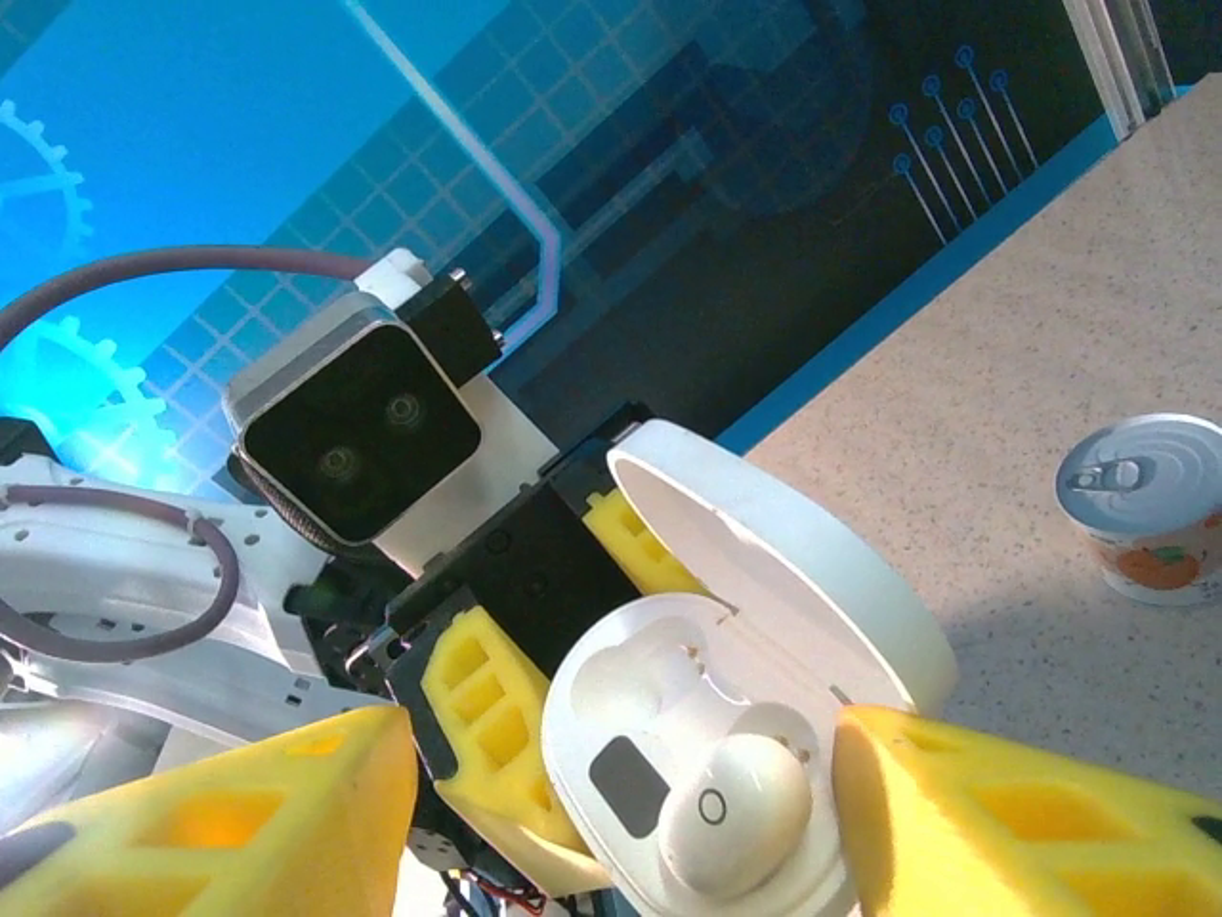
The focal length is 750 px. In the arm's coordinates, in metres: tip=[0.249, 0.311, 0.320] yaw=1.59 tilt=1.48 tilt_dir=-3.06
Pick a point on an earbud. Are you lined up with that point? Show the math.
Earbud: pixel (734, 810)
Where the gripper would land if it went straight down: (681, 792)
Error right in the image ≈ 0.007 m
Error up in the image ≈ -0.004 m
Image right, in the arm's axes = (cos(yaw), sin(yaw)) = (cos(1.59), sin(1.59)) = (-0.019, 1.000)
Image up, in the arm's axes = (-sin(yaw), cos(yaw)) = (-1.000, -0.019)
Move = error right × image right + error up × image up = 0.007 × (-0.019, 1.000) + (-0.004) × (-1.000, -0.019) = (0.004, 0.007) m
Goal = tip + move = (0.249, 0.311) + (0.004, 0.007) = (0.253, 0.318) m
Length of the move = √(0.004² + 0.007²) = 0.008 m
Lined up (within 0.02 m)? 0.008 < 0.02, so yes
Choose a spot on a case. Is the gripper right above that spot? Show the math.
Case: pixel (642, 719)
Where the gripper would land if it went straight down: (681, 792)
Error right in the image ≈ -0.007 m
Error up in the image ≈ 0.017 m
Image right, in the arm's axes = (cos(yaw), sin(yaw)) = (cos(1.59), sin(1.59)) = (-0.019, 1.000)
Image up, in the arm's axes = (-sin(yaw), cos(yaw)) = (-1.000, -0.019)
Move = error right × image right + error up × image up = -0.007 × (-0.019, 1.000) + 0.017 × (-1.000, -0.019) = (-0.017, -0.007) m
Goal = tip + move = (0.249, 0.311) + (-0.017, -0.007) = (0.232, 0.304) m
Length of the move = √((-0.017)² + (-0.007)²) = 0.018 m
Lined up (within 0.02 m)? 0.018 < 0.02, so yes
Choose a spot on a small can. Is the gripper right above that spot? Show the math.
Small can: pixel (1142, 503)
Where the gripper would land if it went straight down: (681, 792)
Error right in the image ≈ 0.123 m
Error up in the image ≈ 0.221 m
Image right, in the arm's axes = (cos(yaw), sin(yaw)) = (cos(1.59), sin(1.59)) = (-0.019, 1.000)
Image up, in the arm's axes = (-sin(yaw), cos(yaw)) = (-1.000, -0.019)
Move = error right × image right + error up × image up = 0.123 × (-0.019, 1.000) + 0.221 × (-1.000, -0.019) = (-0.223, 0.119) m
Goal = tip + move = (0.249, 0.311) + (-0.223, 0.119) = (0.026, 0.430) m
Length of the move = √((-0.223)² + 0.119²) = 0.253 m
Lined up (within 0.02 m)? 0.253 ≥ 0.02, so no
